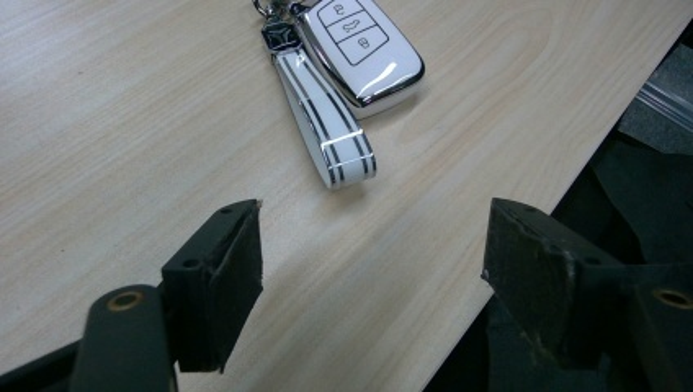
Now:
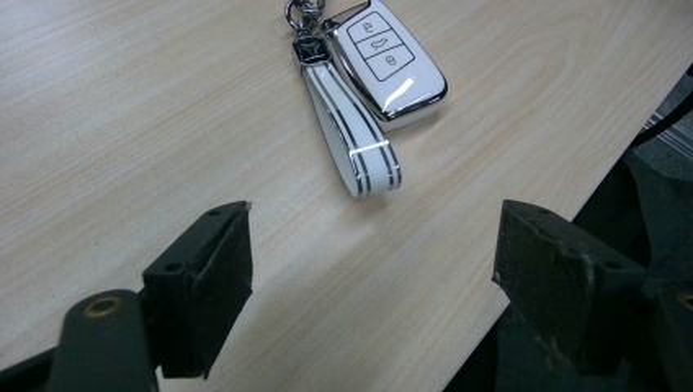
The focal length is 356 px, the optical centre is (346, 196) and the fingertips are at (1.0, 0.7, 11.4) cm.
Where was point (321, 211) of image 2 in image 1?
[296, 204]
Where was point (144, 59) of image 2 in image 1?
[107, 55]
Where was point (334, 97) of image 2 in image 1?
[305, 86]
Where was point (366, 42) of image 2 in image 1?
[338, 24]
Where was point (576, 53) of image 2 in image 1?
[561, 25]
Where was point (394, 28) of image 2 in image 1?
[366, 9]
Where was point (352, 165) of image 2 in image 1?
[324, 157]
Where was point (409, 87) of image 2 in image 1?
[385, 70]
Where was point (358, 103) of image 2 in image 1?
[331, 91]
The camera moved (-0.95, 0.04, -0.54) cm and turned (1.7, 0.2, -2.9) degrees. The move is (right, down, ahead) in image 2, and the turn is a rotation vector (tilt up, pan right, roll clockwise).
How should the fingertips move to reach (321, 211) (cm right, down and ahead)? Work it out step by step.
In image 1: (296, 204)
Lens distortion: small
Corrected for the turn = (296, 204) rotated by (-1.7, -0.2, 2.9) degrees = (294, 212)
Disparity in x = 294 − 321 = -27 px
Pixels from centre = 294 − 346 = -52 px
Depth = (focal length × move right − pixels from centre × move ahead) / disparity = (356 × (-0.95) − (-52) × (-0.54)) / (-27) = (-338.2 − 28.08) / (-27) = -366.28 / (-27) = 13.6 cm
Right of the camera = (x − centre x) × depth / focal length = (321 − 346) × 13.6 / 356 = -1.0 cm
Down from the camera = (y − centre y) × depth / focal length = (211 − 196) × 13.6 / 356 = 0.6 cm
Offset = (right, down, depth) − fingertips = (-1.0, 0.6, 13.6) − (1.0, 0.7, 11.4) = (-2.0, -0.1, 2.2) cm
Would closing now pinch that exact spot? no
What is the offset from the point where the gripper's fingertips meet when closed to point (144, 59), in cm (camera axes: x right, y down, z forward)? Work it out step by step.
In image 1: (107, 55)
Lens distortion: small
Corrected for the turn = (107, 55) rotated by (-1.7, -0.2, 2.9) degrees = (115, 55)
Disparity in x = 115 − 144 = -29 px
Pixels from centre = 115 − 346 = -231 px
Depth = (focal length × move right − pixels from centre × move ahead) / disparity = (356 × (-0.95) − (-231) × (-0.54)) / (-29) = (-338.2 − 124.74) / (-29) = -462.94 / (-29) = 16.0 cm
Right of the camera = (x − centre x) × depth / focal length = (144 − 346) × 16.0 / 356 = -9.1 cm
Down from the camera = (y − centre y) × depth / focal length = (59 − 196) × 16.0 / 356 = -6.2 cm
Offset = (right, down, depth) − fingertips = (-9.1, -6.2, 16.0) − (1.0, 0.7, 11.4) = (-10.1, -6.9, 4.6) cm
Would closing now pinch that exact spot? no
